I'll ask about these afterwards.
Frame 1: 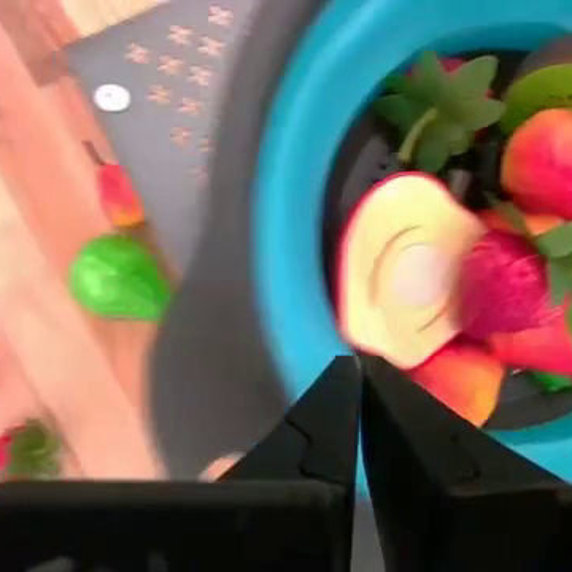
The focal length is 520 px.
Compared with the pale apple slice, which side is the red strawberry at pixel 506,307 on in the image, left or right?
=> right
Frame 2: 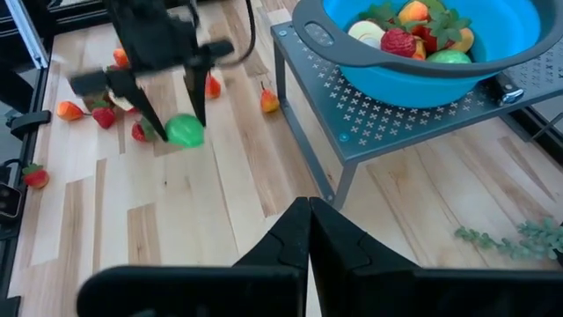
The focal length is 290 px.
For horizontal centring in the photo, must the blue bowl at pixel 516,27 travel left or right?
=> left
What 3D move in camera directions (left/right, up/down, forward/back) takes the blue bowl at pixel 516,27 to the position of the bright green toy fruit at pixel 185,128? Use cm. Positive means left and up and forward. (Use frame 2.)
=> [+32.4, -8.1, +8.0]
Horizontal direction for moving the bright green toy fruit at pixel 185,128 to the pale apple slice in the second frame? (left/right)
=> right
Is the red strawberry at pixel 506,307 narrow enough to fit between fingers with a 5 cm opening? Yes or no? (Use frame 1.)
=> yes
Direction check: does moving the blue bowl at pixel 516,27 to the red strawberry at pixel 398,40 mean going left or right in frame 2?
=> left
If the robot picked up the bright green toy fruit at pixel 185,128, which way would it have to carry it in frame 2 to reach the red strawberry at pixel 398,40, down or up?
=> up
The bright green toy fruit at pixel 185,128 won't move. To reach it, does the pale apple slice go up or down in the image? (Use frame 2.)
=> down
